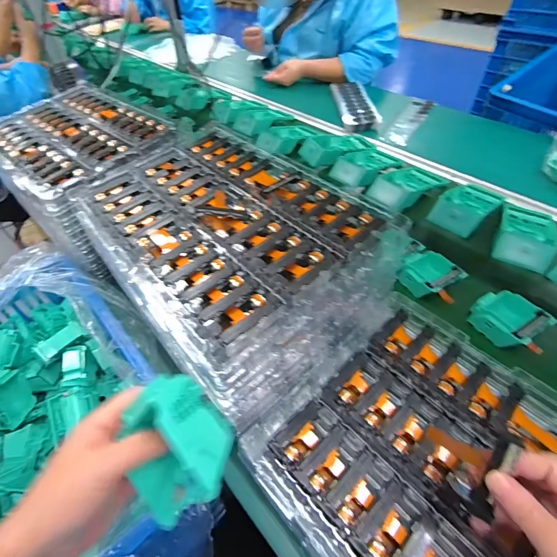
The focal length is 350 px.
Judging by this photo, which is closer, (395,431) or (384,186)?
(395,431)

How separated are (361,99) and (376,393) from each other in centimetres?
97.7

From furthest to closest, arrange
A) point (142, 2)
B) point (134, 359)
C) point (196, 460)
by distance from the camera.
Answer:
1. point (142, 2)
2. point (134, 359)
3. point (196, 460)

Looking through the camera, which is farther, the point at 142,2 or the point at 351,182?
the point at 142,2

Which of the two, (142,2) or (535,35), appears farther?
(142,2)

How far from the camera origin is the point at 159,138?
57.1 cm

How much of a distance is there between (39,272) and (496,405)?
0.667m

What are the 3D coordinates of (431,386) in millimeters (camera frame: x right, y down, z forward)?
(163, 115, 399)

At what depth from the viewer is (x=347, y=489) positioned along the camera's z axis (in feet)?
1.105

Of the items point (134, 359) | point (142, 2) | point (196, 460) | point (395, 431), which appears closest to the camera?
point (196, 460)

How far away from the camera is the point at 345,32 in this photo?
1.162 meters

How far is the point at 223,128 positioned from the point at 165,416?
0.490 m

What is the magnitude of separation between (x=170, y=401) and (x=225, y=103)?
1.127 m

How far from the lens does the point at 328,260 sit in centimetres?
37.1

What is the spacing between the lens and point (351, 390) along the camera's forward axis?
40.4cm

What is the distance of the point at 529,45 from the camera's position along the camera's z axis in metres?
1.530

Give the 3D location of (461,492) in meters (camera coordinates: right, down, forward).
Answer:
(0.138, 0.163, 0.289)

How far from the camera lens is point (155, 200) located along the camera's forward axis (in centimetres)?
45.4

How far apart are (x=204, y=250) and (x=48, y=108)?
60.7 cm

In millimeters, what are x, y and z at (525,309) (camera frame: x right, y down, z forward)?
(363, 44, 556)

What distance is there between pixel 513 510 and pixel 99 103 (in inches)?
34.59

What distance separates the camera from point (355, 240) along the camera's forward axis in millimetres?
385

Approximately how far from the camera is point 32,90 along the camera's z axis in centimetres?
105.4
